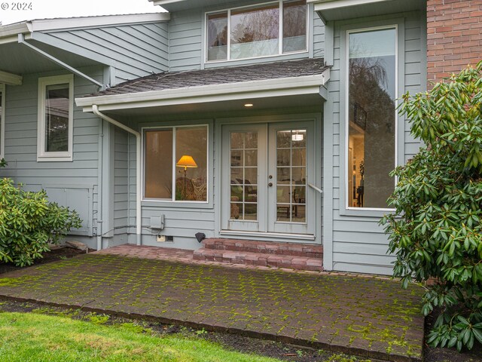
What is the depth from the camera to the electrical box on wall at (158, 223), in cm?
744.9
